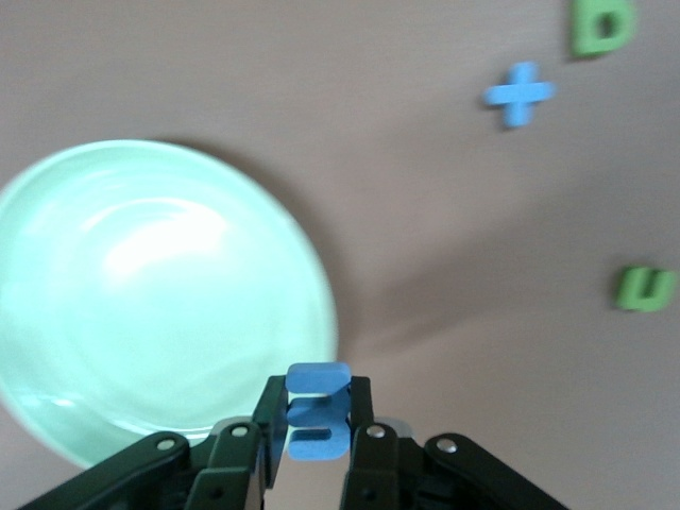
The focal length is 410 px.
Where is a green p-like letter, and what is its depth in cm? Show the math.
Pixel: (645, 291)
Opposite edges: (643, 311), (650, 268)
Apparent size = sqrt((650 - 643)^2 + (311 - 268)^2) = 44 px
Real size ≈ 2.4 cm
Depth = focal length * real size / apparent size = 410 * 2.4 / 44 = 22.4 cm
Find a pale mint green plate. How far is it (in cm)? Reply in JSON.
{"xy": [164, 287], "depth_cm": 23.8}
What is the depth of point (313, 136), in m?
0.219
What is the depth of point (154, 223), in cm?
23.0
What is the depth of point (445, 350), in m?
0.243
